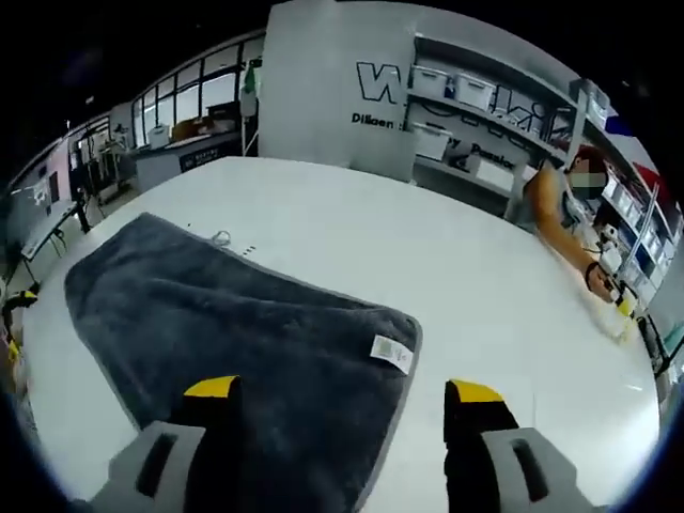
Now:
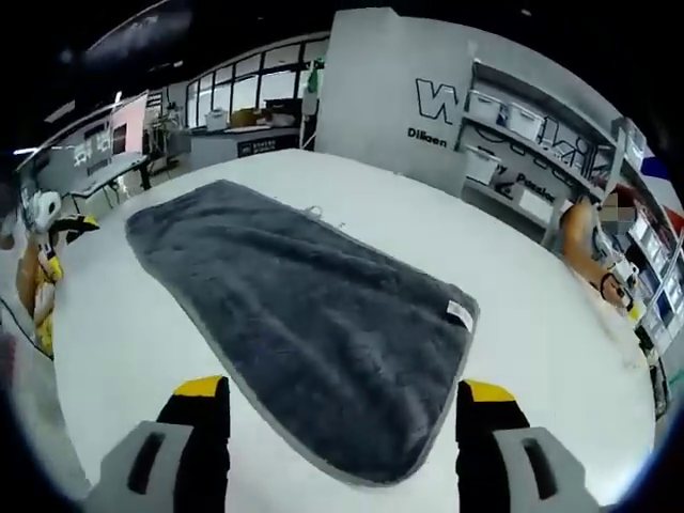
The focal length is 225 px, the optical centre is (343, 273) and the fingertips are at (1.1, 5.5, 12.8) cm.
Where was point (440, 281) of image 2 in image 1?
[367, 306]
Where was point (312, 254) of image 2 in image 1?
[206, 303]
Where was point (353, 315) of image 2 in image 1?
[246, 378]
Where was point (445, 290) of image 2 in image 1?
[370, 321]
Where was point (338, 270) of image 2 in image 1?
[233, 319]
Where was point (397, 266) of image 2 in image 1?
[305, 299]
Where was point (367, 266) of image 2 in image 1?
[261, 309]
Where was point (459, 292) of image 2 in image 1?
[391, 318]
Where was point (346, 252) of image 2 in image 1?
[243, 293]
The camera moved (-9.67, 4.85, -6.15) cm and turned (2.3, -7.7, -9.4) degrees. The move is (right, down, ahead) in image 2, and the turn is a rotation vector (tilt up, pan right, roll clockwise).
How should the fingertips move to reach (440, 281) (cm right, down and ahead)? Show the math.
Match in image 1: (367, 306)
Lens distortion: too large to triangulate
Depth by eye ≈ 32.6 cm
Right of the camera ≈ 15.0 cm
Down from the camera ≈ 1.3 cm
From the fingertips = (right, down, depth) - fingertips = (15.0, 1.3, 32.6) - (1.1, 5.5, 12.8) = (13.9, -4.2, 19.8) cm
Between the fingers? no
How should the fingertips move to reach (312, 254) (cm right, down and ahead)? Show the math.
Match in image 1: (206, 303)
Lens distortion: too large to triangulate
Depth by eye ≈ 33.2 cm
Right of the camera = (x - centre x) · depth / focal length = (312 - 343) · 33.2 / 225 = -4.6 cm
Down from the camera = (y - centre y) · depth / focal length = (254 - 273) · 33.2 / 225 = -2.8 cm
From the fingertips = (right, down, depth) - fingertips = (-4.6, -2.8, 33.2) - (1.1, 5.5, 12.8) = (-5.7, -8.3, 20.4) cm
Between the fingers? no
